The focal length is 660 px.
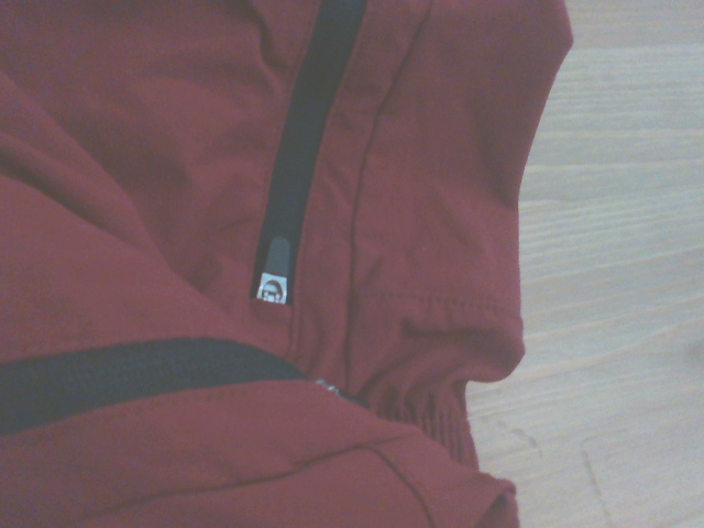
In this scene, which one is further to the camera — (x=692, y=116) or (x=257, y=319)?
(x=692, y=116)

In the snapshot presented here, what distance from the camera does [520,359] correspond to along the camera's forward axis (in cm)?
16.7

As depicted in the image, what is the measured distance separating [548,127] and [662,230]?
0.047 meters

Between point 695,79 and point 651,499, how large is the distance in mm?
135

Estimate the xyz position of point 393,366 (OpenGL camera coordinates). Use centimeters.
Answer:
(1.1, -2.3, -15.9)

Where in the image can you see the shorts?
[144,364]

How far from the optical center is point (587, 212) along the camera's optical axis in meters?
0.196

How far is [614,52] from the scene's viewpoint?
0.212m

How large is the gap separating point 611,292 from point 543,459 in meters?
0.053

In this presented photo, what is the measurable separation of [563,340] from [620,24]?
0.107m

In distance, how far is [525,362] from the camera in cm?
17.8

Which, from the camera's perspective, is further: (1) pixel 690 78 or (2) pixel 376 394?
(1) pixel 690 78

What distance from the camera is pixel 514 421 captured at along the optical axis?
0.174 m

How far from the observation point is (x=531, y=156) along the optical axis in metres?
0.194

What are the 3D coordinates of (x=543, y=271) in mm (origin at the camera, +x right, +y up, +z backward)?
(55, 0, -187)

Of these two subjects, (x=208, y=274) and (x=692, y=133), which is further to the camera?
(x=692, y=133)

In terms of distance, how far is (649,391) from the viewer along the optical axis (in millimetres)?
189

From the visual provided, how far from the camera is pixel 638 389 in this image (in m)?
0.188
